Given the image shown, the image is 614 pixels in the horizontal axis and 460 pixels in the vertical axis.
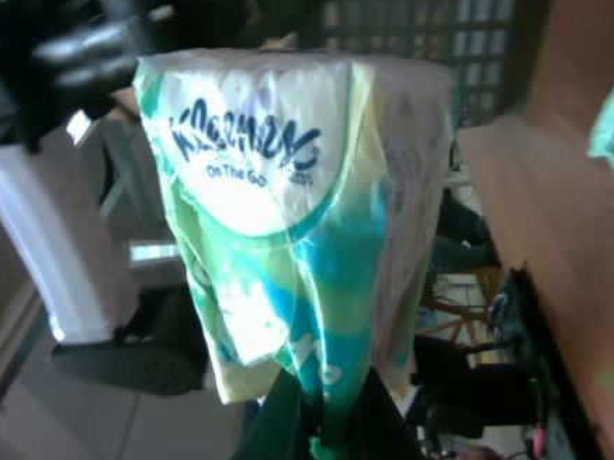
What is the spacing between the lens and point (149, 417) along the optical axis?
8.805 ft

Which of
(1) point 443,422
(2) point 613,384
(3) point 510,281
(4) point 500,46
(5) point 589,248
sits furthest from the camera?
(3) point 510,281

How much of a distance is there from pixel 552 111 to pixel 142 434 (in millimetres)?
2780

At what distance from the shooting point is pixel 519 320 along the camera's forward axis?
0.504 m

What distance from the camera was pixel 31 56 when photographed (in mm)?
295

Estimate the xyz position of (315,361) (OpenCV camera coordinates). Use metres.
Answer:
(0.002, 0.022, 0.078)

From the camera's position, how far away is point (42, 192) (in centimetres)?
33.6

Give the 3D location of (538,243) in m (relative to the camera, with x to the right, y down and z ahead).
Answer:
(0.263, 0.015, 0.497)

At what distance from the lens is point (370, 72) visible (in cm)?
6.2

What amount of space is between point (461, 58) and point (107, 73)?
1.223 feet

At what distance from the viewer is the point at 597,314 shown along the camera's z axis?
379 mm

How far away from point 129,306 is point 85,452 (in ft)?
7.740

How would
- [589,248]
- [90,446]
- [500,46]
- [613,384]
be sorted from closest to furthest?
[613,384]
[589,248]
[500,46]
[90,446]

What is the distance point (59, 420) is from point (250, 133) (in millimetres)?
2607

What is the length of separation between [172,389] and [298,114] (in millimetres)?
410

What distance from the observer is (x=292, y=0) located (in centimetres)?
20.7

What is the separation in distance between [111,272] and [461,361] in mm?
341

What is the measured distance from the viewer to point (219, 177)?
7.6 cm

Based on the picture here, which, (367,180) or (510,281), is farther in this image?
(510,281)

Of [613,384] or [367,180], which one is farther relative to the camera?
[613,384]

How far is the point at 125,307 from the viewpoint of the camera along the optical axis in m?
0.418

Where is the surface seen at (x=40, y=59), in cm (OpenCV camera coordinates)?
(-16.6, -10.7, 29.3)

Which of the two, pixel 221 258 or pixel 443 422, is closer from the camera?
pixel 221 258
